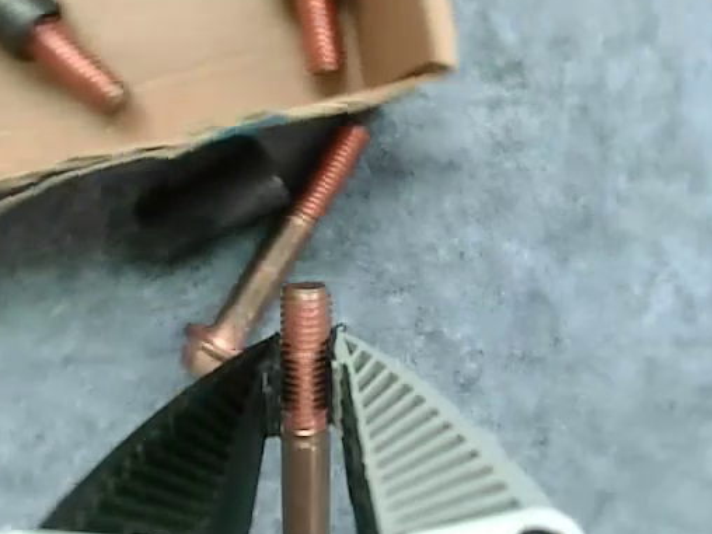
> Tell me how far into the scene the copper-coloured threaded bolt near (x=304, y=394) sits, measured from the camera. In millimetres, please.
Roughly 123 millimetres from the viewpoint.
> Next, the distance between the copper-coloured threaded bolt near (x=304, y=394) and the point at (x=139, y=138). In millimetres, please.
It comes to 80 millimetres.
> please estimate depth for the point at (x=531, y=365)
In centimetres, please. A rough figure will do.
Close to 19 centimetres.
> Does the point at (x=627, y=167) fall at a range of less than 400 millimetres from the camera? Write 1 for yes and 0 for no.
1
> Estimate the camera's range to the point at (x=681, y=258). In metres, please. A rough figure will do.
I'd say 0.19 metres.
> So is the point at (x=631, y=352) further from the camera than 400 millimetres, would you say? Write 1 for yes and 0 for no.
0
